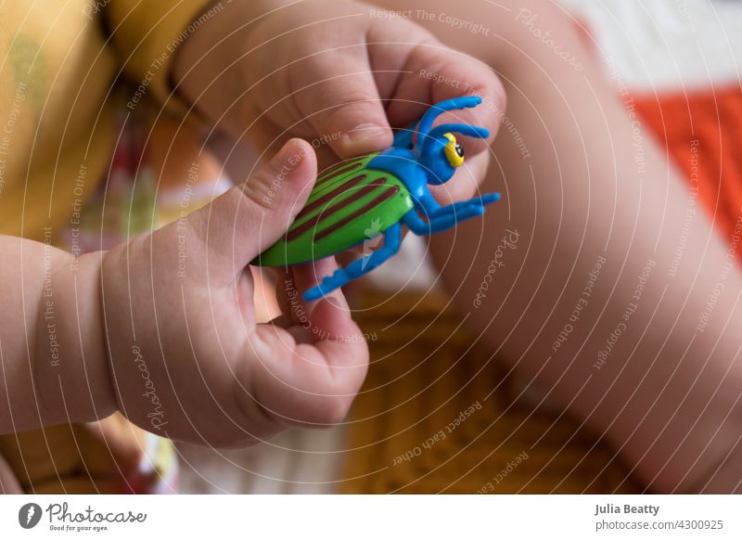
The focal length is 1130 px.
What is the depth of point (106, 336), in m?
0.24
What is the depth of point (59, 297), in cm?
24.3
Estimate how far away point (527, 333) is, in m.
0.32
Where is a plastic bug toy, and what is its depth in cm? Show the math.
Pixel: (380, 200)
Edge pixels: (260, 265), (482, 128)
Span in pixels = √((482 − 260)² + (265 − 128)²) = 261 px
True span ≈ 5.3 cm
Distance from the camera = focal length × true span ÷ span in pixels = 1130 × 5.3 ÷ 261 = 22.9 cm
